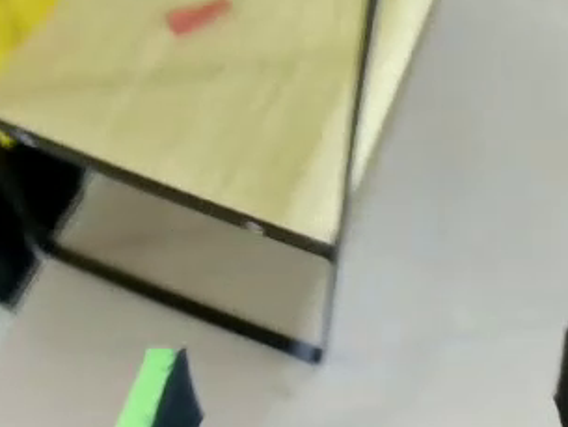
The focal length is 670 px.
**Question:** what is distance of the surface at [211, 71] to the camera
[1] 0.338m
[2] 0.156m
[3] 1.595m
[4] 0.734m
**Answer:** [1] 0.338m

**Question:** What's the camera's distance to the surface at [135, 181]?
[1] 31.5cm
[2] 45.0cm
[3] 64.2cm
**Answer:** [1] 31.5cm

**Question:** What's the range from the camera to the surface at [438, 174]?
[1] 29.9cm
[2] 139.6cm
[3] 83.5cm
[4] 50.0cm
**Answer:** [4] 50.0cm

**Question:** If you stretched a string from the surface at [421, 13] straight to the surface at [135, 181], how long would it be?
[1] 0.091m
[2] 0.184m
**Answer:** [2] 0.184m

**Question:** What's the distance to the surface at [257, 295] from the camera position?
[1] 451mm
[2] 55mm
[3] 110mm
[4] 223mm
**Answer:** [1] 451mm

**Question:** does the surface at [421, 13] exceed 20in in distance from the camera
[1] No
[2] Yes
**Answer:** [1] No

